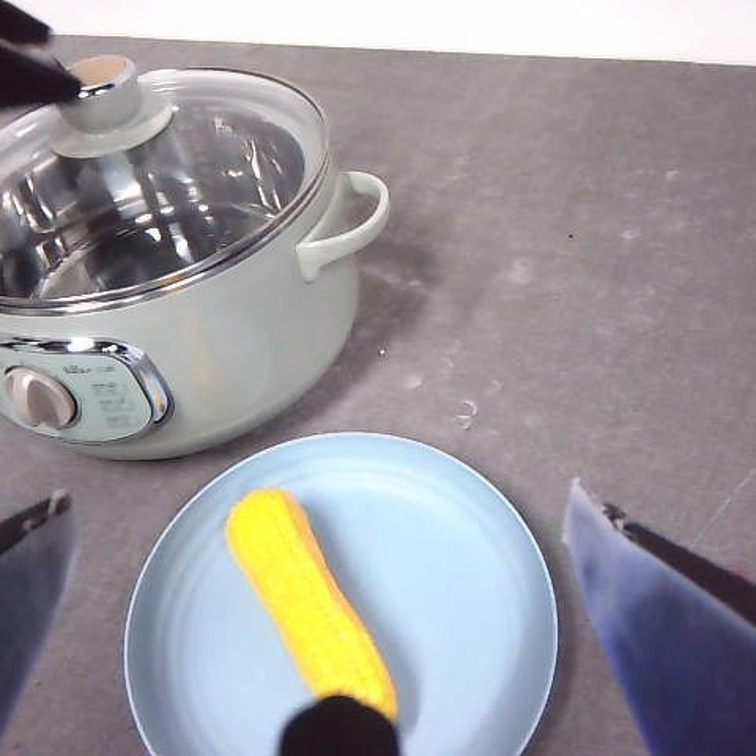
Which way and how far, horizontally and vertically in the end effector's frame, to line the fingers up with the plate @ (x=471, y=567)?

0.073 meters right, 0.147 meters down

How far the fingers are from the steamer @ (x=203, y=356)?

about 0.235 meters

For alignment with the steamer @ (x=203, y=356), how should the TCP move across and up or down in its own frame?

0.062 meters left, 0.048 meters down

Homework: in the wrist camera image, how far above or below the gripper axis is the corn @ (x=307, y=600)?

0.143 meters down

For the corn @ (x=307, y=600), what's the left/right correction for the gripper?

0.009 meters left

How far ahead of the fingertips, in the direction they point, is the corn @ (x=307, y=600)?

about 0.152 meters

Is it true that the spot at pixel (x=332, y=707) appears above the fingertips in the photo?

no

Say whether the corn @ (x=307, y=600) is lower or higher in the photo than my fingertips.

lower

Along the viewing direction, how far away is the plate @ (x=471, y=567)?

about 0.357 meters

